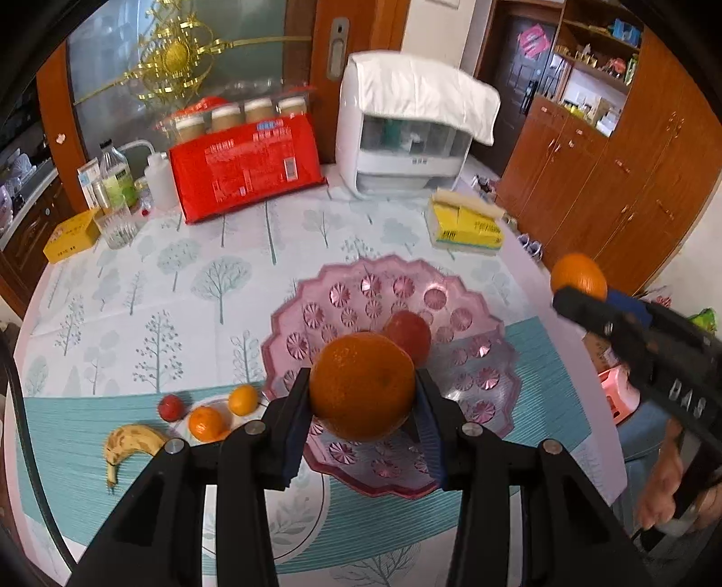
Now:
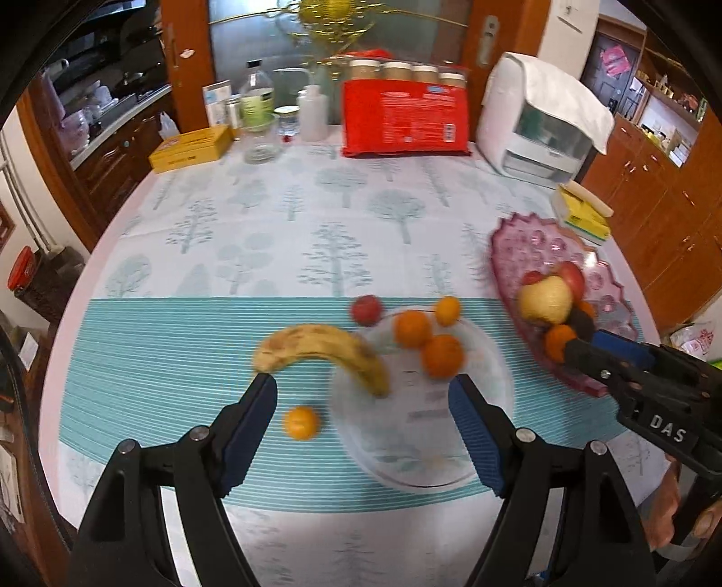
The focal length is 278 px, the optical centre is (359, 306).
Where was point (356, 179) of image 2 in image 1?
[190, 252]
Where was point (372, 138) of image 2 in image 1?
[205, 201]
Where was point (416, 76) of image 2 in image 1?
[249, 117]
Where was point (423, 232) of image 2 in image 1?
[241, 304]
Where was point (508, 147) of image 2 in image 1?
[358, 168]
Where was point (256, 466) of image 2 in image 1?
hidden
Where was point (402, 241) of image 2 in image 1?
[216, 321]
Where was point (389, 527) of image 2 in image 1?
out of view
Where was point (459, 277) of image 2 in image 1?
hidden
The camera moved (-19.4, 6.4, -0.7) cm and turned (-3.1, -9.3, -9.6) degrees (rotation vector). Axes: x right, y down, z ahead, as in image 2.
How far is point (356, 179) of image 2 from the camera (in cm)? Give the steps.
Match in image 1: (190, 252)
Lens distortion: too large to triangulate
Depth by eye ≈ 44.6 cm
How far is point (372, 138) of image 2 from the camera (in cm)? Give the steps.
Match in image 1: (205, 201)
Lens distortion: too large to triangulate
Depth by eye ≈ 44.8 cm
